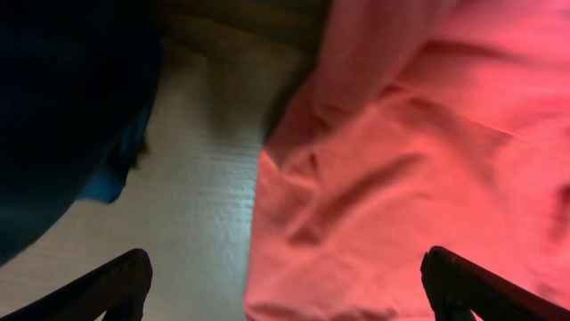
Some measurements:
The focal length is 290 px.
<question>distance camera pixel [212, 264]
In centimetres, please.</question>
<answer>Estimated at 18.1 cm.</answer>
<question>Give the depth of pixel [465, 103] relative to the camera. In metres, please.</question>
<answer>Roughly 0.151 m from the viewpoint.</answer>
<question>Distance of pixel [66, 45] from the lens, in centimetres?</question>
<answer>Looks like 6.7 cm.</answer>
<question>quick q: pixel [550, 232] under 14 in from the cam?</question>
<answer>yes</answer>
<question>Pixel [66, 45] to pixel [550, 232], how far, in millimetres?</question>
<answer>About 237 mm, straight-line.</answer>
